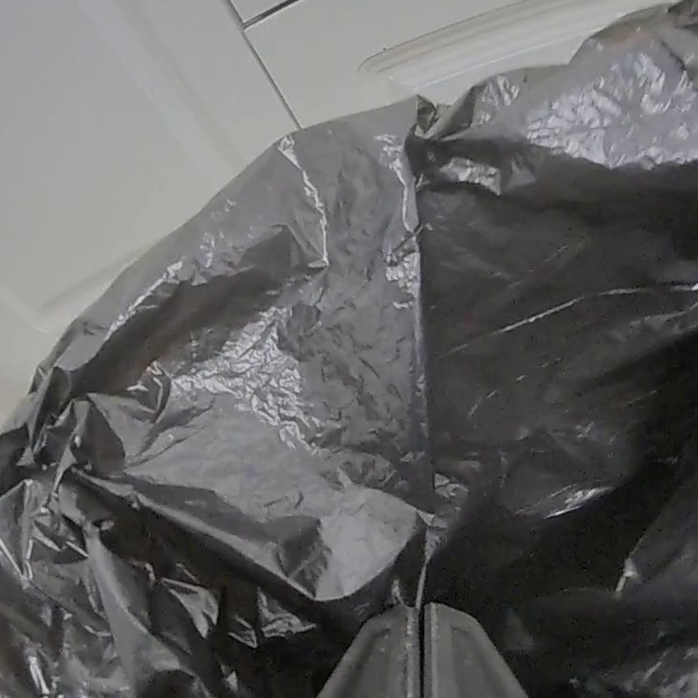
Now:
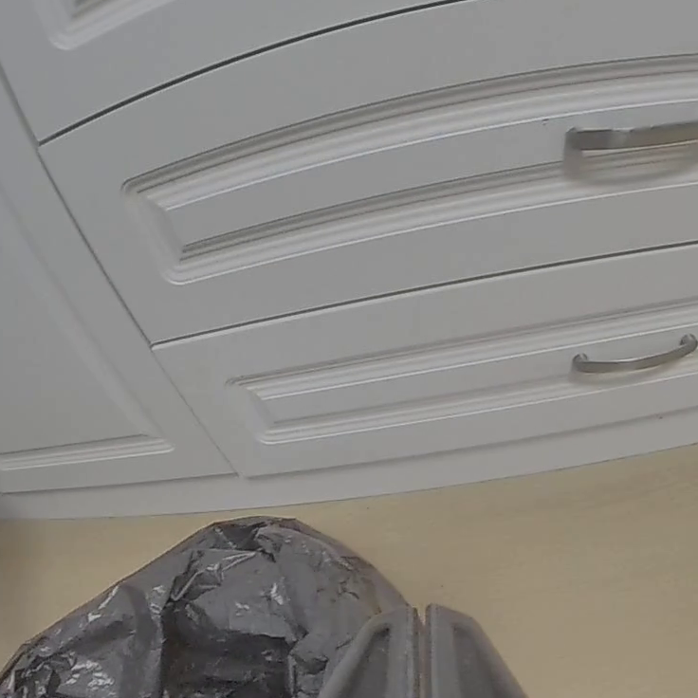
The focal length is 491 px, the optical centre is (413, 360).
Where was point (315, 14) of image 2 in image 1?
out of view
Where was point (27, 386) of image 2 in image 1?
[63, 166]
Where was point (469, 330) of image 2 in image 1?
out of view
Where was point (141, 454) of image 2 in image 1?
hidden
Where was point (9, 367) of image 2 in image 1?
[37, 141]
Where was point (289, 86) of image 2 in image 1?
out of view
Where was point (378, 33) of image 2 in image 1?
out of view
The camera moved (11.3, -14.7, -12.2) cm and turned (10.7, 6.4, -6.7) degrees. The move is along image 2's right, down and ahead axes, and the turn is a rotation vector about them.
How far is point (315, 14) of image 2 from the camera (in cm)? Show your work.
In image 1: out of view, so can't triangulate
Estimated depth ≈ 23.7 cm
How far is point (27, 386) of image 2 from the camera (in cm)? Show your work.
In image 1: (63, 166)
Lens distortion: too large to triangulate
Estimated depth ≈ 42.2 cm
